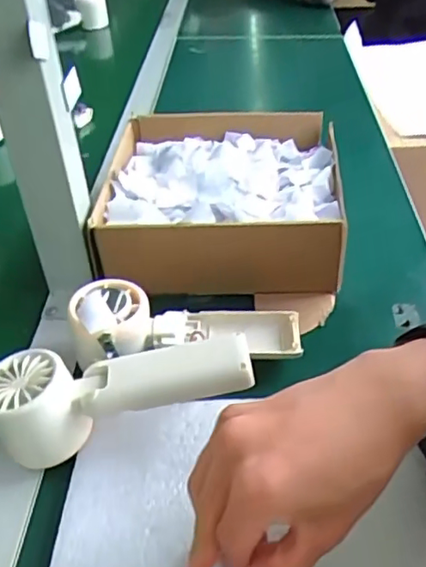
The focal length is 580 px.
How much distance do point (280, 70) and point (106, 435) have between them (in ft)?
2.853

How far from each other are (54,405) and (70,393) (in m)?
0.013

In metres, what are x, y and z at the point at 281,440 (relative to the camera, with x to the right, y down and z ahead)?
(0.029, 0.067, 0.248)

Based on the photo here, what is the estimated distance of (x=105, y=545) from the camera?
0.320 metres

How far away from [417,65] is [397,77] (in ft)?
0.191

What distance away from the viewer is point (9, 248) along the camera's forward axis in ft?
2.036

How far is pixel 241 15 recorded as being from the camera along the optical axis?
128.9cm

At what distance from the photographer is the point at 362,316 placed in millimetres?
465

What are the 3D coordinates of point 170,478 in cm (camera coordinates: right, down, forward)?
(-2.6, 11.8, 35.2)

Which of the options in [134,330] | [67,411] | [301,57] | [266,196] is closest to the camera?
[67,411]

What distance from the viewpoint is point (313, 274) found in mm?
470

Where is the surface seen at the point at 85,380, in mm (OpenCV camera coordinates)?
(-80, 61, 367)

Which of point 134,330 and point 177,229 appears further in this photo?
point 177,229

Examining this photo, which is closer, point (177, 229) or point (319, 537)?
point (319, 537)

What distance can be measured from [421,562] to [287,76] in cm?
95.0

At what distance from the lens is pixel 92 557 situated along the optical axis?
1.038ft

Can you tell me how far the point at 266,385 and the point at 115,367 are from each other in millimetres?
126

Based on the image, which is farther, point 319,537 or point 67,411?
point 67,411

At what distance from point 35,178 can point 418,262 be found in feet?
1.068

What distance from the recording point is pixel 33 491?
36.0cm

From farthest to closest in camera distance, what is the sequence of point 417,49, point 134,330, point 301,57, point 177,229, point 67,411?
1. point 417,49
2. point 301,57
3. point 177,229
4. point 134,330
5. point 67,411

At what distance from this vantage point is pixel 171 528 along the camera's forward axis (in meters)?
0.328

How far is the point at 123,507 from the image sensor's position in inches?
13.21
